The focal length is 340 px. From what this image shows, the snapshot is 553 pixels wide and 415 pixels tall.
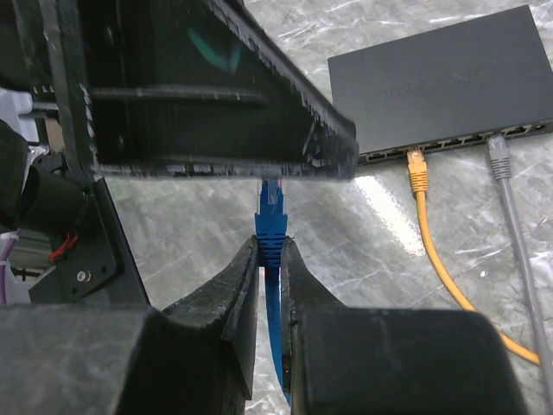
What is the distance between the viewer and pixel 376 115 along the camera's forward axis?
27.5 centimetres

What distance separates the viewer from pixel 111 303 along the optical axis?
0.333 m

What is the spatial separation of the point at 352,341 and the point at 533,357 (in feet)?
0.840

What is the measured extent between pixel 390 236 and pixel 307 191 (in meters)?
0.081

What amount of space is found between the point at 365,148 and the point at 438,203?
7.2cm

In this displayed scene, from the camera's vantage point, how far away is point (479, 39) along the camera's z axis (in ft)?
0.867

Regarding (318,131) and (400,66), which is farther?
(400,66)

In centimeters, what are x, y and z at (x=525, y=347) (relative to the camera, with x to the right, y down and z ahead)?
(16.1, 9.4, 22.3)

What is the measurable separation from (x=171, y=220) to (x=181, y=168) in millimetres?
246

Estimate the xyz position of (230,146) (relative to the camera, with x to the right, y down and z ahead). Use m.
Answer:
(-0.017, -0.019, 0.111)

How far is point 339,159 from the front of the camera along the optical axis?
114mm

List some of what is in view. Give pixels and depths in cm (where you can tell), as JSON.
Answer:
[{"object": "switch", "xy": [441, 82], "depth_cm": 26.5}, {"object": "yellow cable", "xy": [421, 185]}, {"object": "grey cable", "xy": [505, 191]}, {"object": "blue plug", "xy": [272, 217], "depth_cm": 13.7}, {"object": "table", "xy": [371, 260], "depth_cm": 26.9}]

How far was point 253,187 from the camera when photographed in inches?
12.65

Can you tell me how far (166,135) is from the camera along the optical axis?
111 millimetres

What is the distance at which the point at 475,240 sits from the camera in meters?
0.250

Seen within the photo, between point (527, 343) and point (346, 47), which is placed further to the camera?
point (346, 47)

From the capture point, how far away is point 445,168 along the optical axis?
10.66 inches

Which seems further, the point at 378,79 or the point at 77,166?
the point at 378,79
